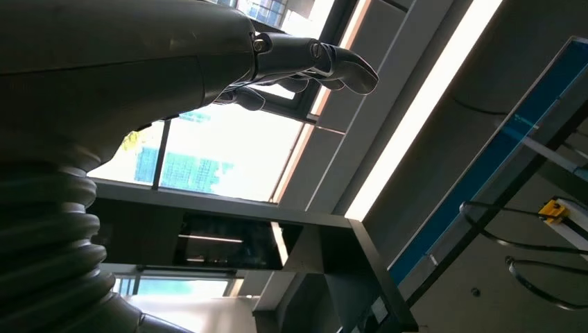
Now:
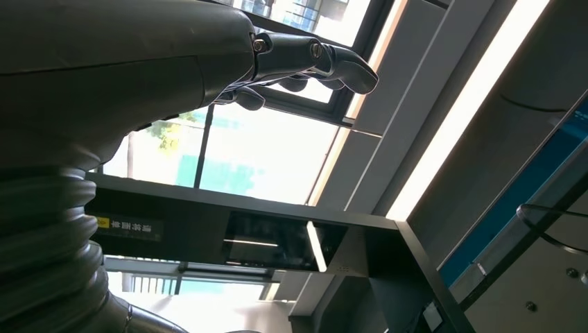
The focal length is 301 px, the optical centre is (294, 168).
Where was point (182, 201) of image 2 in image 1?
[135, 204]
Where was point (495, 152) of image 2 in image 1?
[447, 151]
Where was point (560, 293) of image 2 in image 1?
[499, 279]
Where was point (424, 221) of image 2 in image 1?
[380, 218]
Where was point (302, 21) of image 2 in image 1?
[269, 14]
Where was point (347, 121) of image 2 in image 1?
[311, 117]
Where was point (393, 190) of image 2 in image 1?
[355, 186]
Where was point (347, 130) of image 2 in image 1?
[312, 127]
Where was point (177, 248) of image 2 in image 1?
[129, 252]
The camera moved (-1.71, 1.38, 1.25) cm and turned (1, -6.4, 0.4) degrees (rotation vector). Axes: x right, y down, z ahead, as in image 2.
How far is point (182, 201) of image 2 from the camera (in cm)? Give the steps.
In image 1: (135, 204)
Lens distortion: small
Corrected for the turn = (135, 204) rotated by (-1, 6.4, -0.4) degrees = (176, 208)
Parallax in y = 208 - 201 = 7 px, too small to triangulate
Depth by eye ≈ 50.0 cm
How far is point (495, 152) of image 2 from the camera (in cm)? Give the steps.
In image 1: (447, 151)
Lens distortion: small
Corrected for the turn = (447, 151) rotated by (-1, 6.4, -0.4) degrees = (492, 154)
Parallax in x = 492 - 495 = -3 px, too small to triangulate
Depth by eye ≈ 214.4 cm
